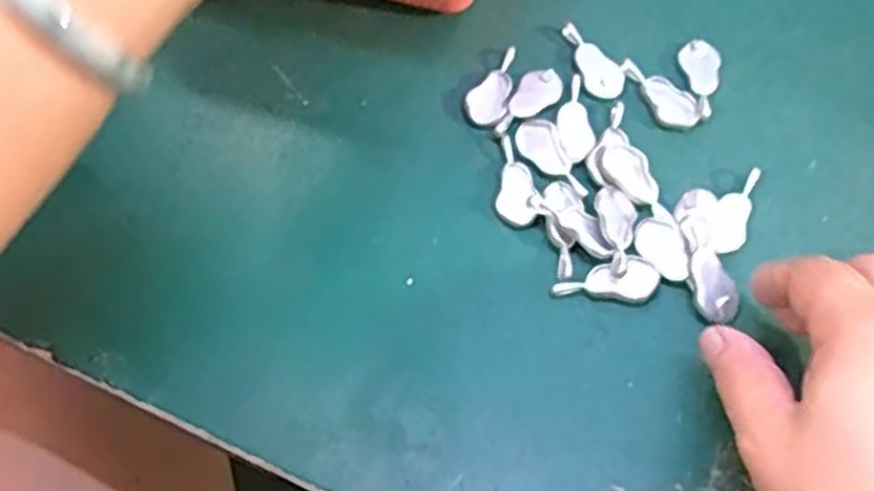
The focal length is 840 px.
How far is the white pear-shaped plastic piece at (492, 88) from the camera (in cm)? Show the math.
Edge pixels: (515, 51), (464, 107)
Physical size ≈ 3.4 cm
Size in the image = √((515 - 464)² + (107 - 51)²) = 76 px
Distance from the camera = focal length · physical size / size in the image = 840 · 3.4 / 76 = 37.6 cm
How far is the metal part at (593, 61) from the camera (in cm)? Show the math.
Edge pixels: (561, 33), (623, 89)
Physical size ≈ 3.8 cm
Size in the image = √((623 - 561)² + (89 - 33)²) = 84 px
Distance from the camera = focal length · physical size / size in the image = 840 · 3.8 / 84 = 38.0 cm
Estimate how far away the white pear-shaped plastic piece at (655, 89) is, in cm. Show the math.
Edge pixels: (620, 68), (699, 116)
Physical size ≈ 4.0 cm
Size in the image = √((699 - 620)² + (116 - 68)²) = 92 px
Distance from the camera = focal length · physical size / size in the image = 840 · 4.0 / 92 = 36.5 cm
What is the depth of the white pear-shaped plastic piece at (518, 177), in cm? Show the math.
Edge pixels: (510, 137), (502, 219)
Physical size ≈ 3.4 cm
Size in the image = √((510 - 502)² + (219 - 137)²) = 82 px
Distance from the camera = focal length · physical size / size in the image = 840 · 3.4 / 82 = 34.8 cm
